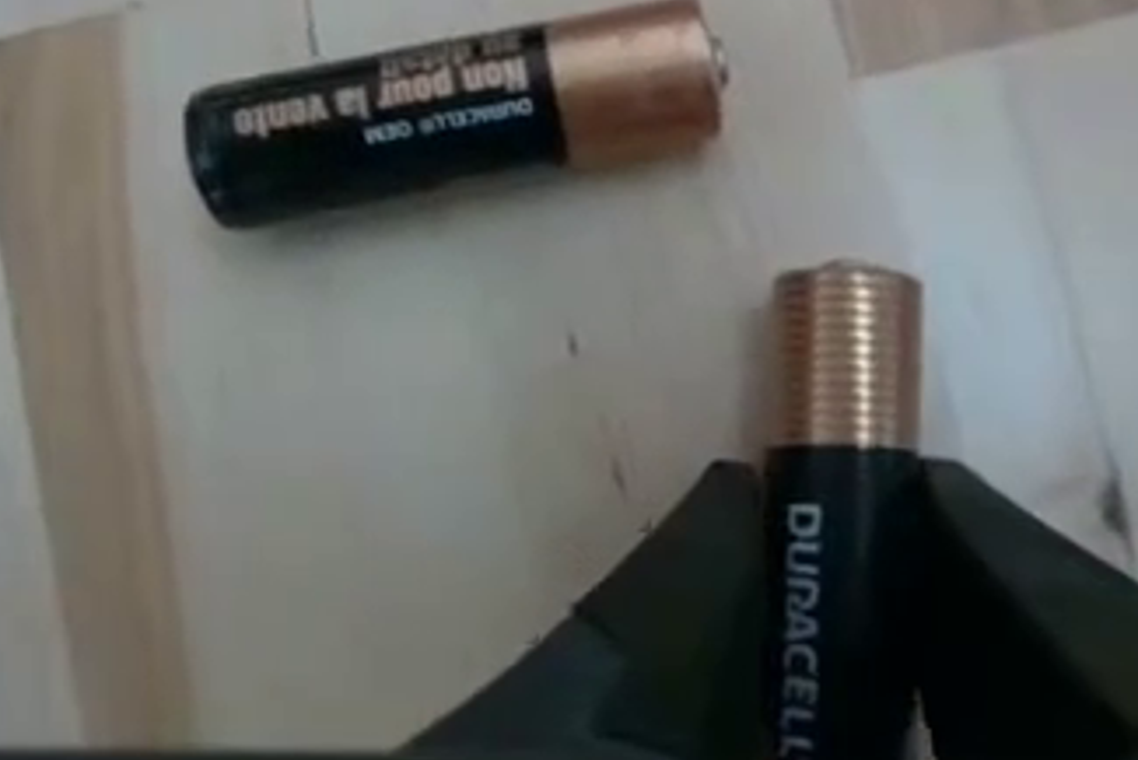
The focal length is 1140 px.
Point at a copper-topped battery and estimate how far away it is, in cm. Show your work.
Location: (852, 306)
Endpoints: (845, 260), (845, 443)
Span in pixels = 443 - 260 = 183 px
True span ≈ 1.3 cm
Depth = focal length · true span / span in pixels = 1140 · 1.3 / 183 = 8.1 cm
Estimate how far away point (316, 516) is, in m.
0.091
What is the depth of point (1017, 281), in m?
0.098
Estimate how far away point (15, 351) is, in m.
0.091
